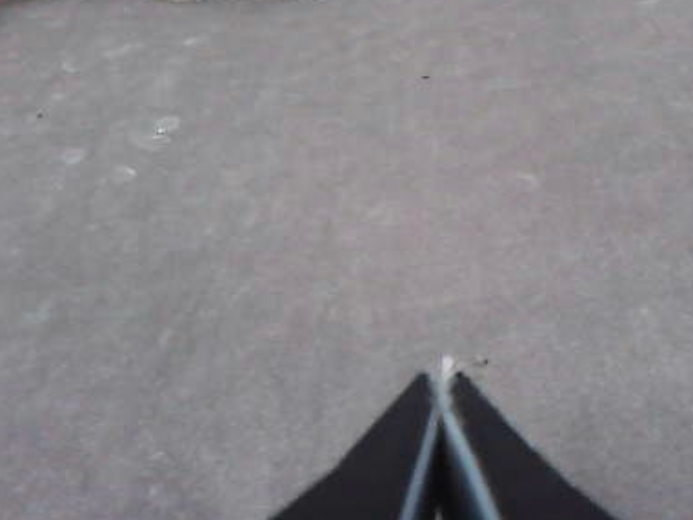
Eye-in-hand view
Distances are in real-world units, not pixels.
The point at <311, 371> and the point at <30, 339> sit about 4.5 inches from each other.
In the real scene, the point at <35, 235> and the point at <202, 139> are separated by 4.0 inches, point to point.
The distance separating the point at <228, 33> and the point at <662, 440> is roughly 16.7 inches.
From the look of it, the point at <202, 139> is 17.8 inches from the camera.
